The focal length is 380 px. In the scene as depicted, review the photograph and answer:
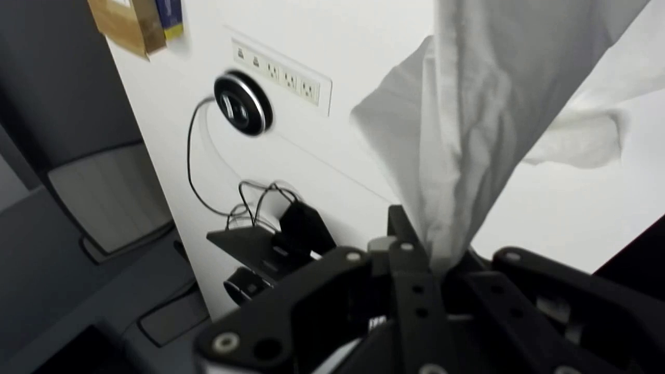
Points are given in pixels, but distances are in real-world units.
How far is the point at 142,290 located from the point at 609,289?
3.42m

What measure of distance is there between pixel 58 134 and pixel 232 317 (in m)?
2.49

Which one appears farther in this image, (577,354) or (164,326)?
(164,326)

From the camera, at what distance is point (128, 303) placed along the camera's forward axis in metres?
2.97

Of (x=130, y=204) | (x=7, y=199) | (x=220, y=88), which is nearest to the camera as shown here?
(x=220, y=88)

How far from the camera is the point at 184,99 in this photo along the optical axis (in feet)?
2.98

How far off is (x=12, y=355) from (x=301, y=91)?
336.9cm

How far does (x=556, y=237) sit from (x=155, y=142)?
110.0 centimetres

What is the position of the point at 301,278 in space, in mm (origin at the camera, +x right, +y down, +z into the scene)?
(-10, 26, 109)

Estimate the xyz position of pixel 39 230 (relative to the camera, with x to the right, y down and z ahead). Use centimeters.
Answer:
(-182.2, 26.4, 234.6)

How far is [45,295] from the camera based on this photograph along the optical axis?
8.739ft

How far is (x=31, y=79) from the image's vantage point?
1821 mm

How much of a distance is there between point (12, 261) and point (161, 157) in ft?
6.19

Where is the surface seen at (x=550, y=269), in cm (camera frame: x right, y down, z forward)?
(6.3, 2.4, 11.3)

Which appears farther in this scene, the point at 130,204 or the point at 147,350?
the point at 147,350

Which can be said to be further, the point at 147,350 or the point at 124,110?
the point at 147,350

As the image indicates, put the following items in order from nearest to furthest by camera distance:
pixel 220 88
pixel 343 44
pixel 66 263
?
pixel 343 44
pixel 220 88
pixel 66 263

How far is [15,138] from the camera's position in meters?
1.92

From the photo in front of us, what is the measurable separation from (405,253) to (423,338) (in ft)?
0.15

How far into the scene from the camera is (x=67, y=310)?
2905 millimetres

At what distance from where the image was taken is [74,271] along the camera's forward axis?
8.962 feet

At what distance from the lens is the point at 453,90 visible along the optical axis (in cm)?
13.7

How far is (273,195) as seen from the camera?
0.91 metres
